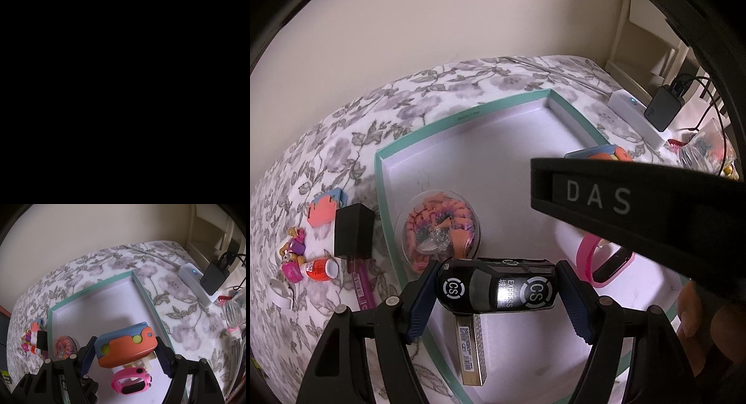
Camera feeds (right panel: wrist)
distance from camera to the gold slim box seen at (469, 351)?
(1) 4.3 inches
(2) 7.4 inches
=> 1
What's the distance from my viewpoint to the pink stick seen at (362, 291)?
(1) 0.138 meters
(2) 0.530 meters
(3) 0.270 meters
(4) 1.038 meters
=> 1
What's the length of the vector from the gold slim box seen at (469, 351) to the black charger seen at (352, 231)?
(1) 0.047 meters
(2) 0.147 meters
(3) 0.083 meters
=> 2
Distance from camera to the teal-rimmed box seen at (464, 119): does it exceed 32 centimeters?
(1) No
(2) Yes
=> 1
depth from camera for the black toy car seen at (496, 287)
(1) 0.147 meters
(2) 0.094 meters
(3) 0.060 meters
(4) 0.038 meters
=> 2
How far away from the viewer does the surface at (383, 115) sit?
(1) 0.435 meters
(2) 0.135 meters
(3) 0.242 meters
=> 3
